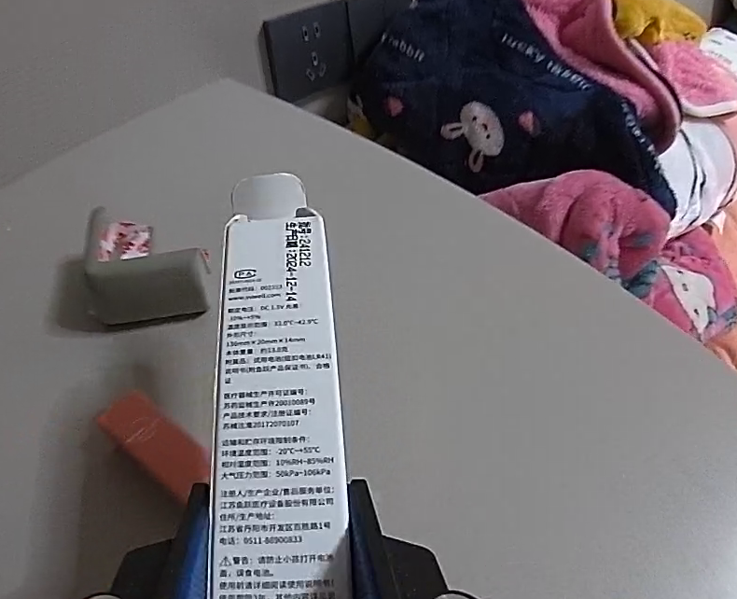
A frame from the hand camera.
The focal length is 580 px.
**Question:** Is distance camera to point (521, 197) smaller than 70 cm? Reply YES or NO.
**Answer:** YES

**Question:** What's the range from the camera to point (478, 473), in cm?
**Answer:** Approx. 19.6 cm

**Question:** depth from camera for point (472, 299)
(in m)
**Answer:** Approx. 0.255 m

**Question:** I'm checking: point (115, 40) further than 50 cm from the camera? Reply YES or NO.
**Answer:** NO

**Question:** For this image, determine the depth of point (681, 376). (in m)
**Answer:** Approx. 0.223 m

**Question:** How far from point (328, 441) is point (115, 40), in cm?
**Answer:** Approx. 37.6 cm

